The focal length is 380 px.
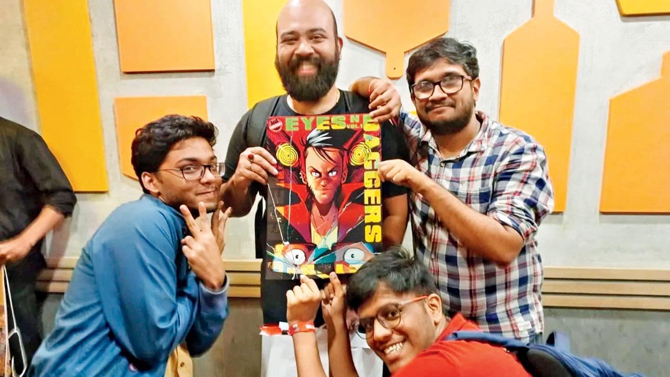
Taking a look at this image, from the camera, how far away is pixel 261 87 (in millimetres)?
1717

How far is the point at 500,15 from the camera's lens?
1.58 metres

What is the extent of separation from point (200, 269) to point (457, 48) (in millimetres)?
976

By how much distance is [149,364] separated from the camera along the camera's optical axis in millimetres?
1028

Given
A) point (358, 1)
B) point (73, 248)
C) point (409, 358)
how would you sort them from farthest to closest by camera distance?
1. point (73, 248)
2. point (358, 1)
3. point (409, 358)

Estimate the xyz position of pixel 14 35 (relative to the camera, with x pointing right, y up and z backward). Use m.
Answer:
(-1.56, 0.75, -1.83)

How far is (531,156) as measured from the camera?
1081 mm

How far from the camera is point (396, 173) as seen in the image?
108 cm

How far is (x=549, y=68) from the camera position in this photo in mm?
1590

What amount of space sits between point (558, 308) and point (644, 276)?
390 millimetres

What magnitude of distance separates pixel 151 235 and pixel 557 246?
1698 mm

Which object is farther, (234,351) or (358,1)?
(234,351)

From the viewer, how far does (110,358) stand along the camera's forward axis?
980mm

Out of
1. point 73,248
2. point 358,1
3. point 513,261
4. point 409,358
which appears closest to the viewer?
point 409,358

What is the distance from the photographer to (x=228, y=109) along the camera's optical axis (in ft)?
5.77

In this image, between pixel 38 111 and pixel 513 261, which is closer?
pixel 513 261

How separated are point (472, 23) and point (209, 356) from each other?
2104 millimetres

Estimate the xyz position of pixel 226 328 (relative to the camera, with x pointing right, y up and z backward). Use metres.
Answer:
(-0.58, -0.74, -1.99)

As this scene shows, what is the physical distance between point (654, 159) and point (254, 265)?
185cm

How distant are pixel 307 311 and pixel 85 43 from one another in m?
1.66

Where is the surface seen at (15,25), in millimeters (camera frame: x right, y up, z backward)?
(-1552, 789, -1825)

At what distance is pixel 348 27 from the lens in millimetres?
1627
